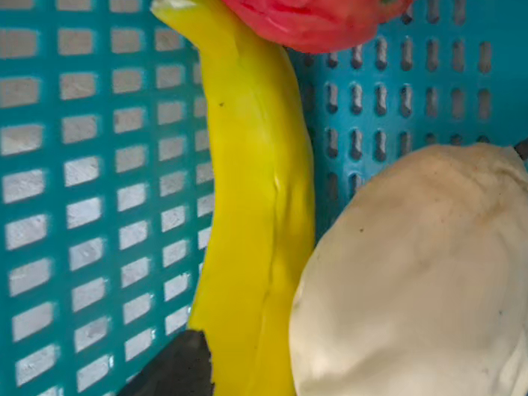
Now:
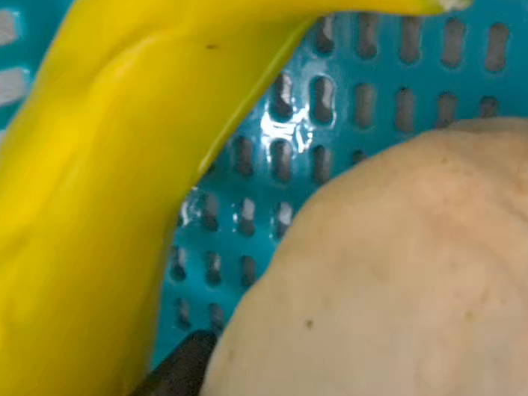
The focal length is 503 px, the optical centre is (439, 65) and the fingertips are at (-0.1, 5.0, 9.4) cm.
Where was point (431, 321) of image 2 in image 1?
[423, 222]
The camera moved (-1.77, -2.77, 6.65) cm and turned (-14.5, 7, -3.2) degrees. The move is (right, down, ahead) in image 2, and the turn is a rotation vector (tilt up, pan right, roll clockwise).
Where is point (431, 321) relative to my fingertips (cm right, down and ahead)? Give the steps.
Match in image 1: (423, 222)
Lens distortion: small
Corrected for the turn = (423, 222) rotated by (14.5, -7, 3.2) degrees = (358, 88)
Shift in y = 88 - 321 = -233 px
Pixels from centre = 88 - 65 = 23 px
Depth = (focal length * move down - pixels from centre * move ahead) / shift = (503 * (-2.77) - 23 * 6.65) / (-233) = (-1393.31 - 152.95) / (-233) = -1546.26 / (-233) = 6.6 cm
Right of the camera ≈ -0.1 cm
Down from the camera ≈ 3.1 cm
From the fingertips = (right, down, depth) - fingertips = (-0.1, 3.1, 6.6) - (-0.1, 5.0, 9.4) = (0.0, -1.9, -2.8) cm
Between the fingers? no
